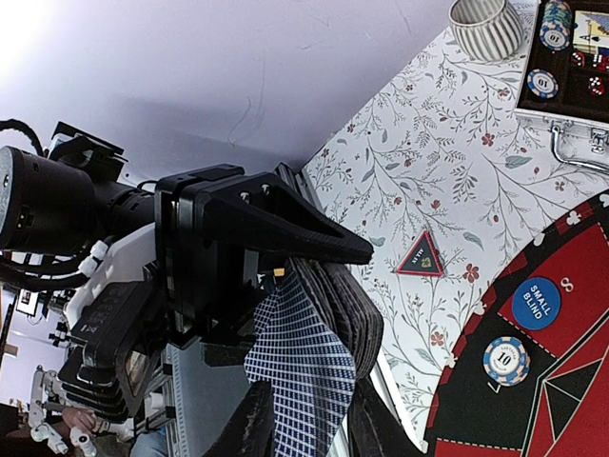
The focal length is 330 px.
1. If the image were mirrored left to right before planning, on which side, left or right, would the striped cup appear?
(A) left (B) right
(A) left
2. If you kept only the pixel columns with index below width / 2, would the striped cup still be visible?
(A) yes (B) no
(B) no
